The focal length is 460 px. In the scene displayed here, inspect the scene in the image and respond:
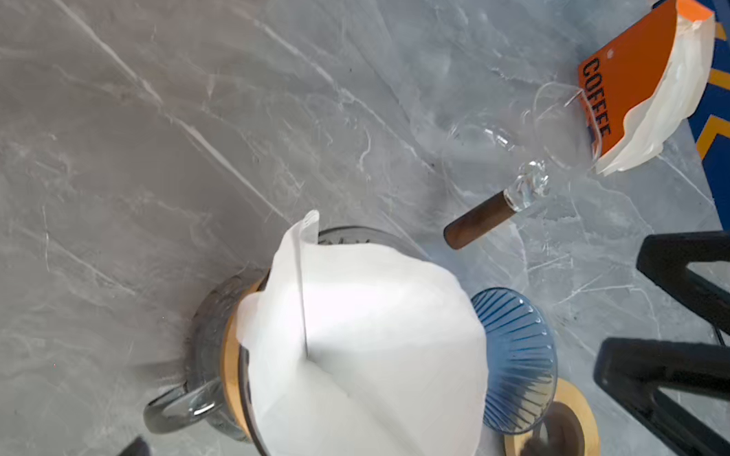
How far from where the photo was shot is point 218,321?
1.095 ft

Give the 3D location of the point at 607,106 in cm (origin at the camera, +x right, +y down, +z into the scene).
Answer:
(28.0, -13.4, 54.8)

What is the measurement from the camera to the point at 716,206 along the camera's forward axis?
0.728 meters

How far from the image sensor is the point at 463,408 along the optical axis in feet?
0.654

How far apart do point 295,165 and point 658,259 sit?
275mm

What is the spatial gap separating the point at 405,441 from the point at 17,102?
12.76 inches

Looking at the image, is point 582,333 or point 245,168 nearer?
point 245,168

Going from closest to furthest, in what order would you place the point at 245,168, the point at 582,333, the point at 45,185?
the point at 45,185, the point at 245,168, the point at 582,333

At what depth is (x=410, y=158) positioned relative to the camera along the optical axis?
1.468 feet

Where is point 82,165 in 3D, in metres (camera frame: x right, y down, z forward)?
(-0.201, -0.042, 0.316)

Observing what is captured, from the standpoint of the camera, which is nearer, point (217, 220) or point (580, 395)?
point (217, 220)

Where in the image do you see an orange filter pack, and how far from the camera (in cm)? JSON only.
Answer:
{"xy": [638, 84], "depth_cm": 51.2}

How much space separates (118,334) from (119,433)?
59mm

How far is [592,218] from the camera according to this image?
0.548 metres

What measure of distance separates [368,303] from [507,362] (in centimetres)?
21.9

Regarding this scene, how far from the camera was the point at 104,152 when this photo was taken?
32.4 centimetres

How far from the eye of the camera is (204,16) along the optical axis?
14.96 inches

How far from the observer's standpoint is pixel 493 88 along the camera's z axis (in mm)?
520
